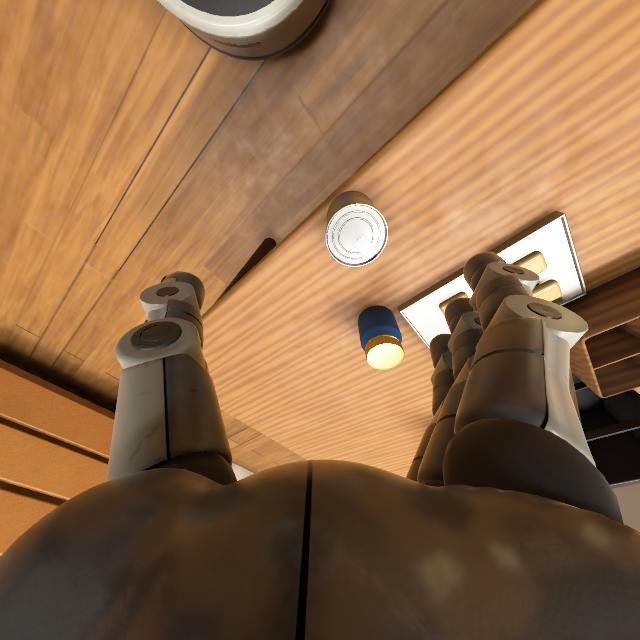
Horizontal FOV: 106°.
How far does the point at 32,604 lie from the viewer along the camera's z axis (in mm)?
27

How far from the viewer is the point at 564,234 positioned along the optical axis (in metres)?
0.297

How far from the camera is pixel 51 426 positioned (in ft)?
4.719

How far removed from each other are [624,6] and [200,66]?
109.0cm

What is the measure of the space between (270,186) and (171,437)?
3.740 feet

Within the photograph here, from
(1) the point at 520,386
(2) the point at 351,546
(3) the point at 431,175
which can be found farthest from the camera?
(3) the point at 431,175

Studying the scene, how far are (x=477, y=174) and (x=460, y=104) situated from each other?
72mm

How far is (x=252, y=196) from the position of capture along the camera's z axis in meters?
1.042

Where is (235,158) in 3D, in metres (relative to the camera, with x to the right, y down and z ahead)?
(-0.342, -0.654, 0.965)

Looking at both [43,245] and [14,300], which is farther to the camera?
[14,300]

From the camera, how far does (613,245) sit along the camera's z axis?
1.028ft

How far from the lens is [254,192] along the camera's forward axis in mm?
1033

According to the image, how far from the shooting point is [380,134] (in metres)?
0.901

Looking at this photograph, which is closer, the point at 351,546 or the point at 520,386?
the point at 351,546

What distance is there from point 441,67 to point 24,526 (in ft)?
8.823

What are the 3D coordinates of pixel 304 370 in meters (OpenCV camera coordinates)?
(-0.031, 0.100, 0.475)

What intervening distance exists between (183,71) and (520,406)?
128.1 cm

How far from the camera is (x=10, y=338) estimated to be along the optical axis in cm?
160.2

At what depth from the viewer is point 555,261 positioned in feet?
1.039

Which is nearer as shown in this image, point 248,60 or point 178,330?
point 178,330

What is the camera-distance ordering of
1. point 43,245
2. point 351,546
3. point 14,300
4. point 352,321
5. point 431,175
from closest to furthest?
point 351,546
point 431,175
point 352,321
point 43,245
point 14,300

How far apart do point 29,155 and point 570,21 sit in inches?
66.13

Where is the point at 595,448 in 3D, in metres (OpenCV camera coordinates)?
(0.531, 0.248, 0.460)
